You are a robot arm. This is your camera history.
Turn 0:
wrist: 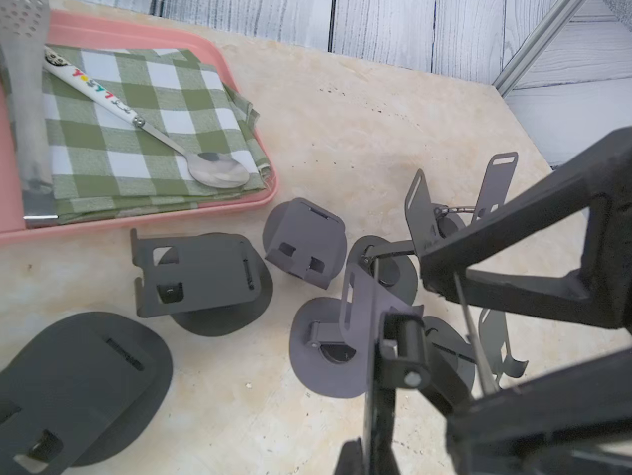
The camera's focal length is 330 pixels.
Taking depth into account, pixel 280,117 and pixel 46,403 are 0.319 metres apart.
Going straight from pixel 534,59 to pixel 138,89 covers 0.734 metres.
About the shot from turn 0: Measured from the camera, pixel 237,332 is 0.260 metres away.
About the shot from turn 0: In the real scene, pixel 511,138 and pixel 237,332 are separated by 0.631 metres, point to point.
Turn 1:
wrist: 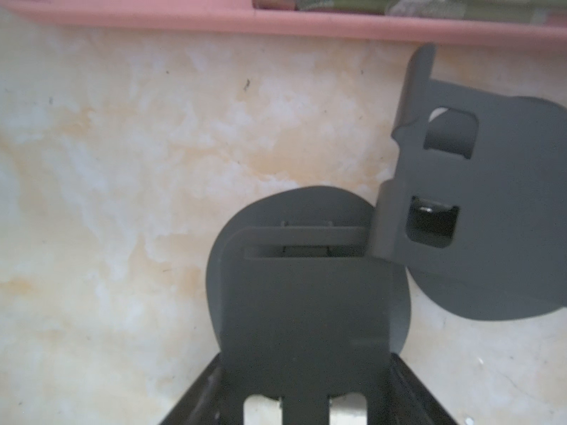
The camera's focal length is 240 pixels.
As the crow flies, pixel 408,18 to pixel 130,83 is 0.111 metres.
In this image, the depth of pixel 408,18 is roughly 0.082 metres.
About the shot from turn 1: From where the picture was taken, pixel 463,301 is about 0.088 metres away.
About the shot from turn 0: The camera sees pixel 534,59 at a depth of 0.669 metres.
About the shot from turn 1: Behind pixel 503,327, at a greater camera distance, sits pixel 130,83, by 0.022 metres.
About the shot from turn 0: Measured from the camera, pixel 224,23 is 0.472 metres away.
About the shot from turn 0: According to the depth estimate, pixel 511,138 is 0.631 metres from the camera.
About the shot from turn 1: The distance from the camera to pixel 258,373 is 0.075 metres.
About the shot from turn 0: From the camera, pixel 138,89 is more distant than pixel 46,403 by 0.135 metres.
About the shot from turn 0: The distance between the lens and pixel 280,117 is 0.405 metres.
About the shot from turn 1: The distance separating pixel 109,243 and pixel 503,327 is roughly 0.165 metres.
